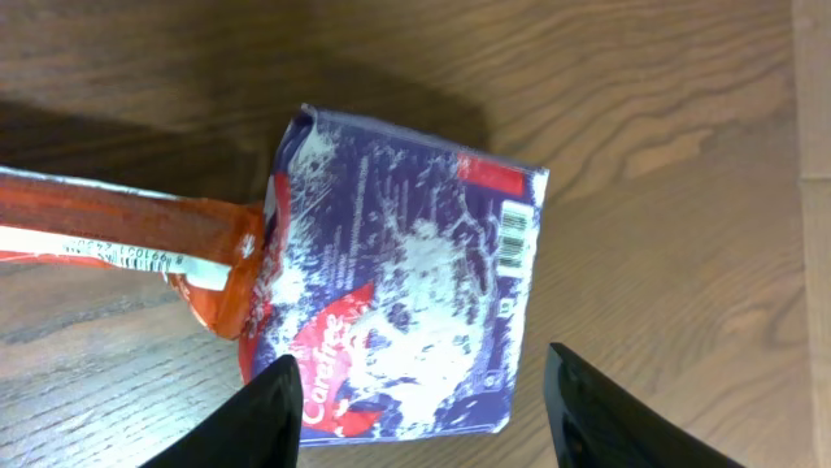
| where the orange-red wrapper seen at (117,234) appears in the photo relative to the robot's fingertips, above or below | above |
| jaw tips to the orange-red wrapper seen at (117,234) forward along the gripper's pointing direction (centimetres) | 4.7 |
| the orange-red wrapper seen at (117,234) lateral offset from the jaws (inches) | left: 3.7 |
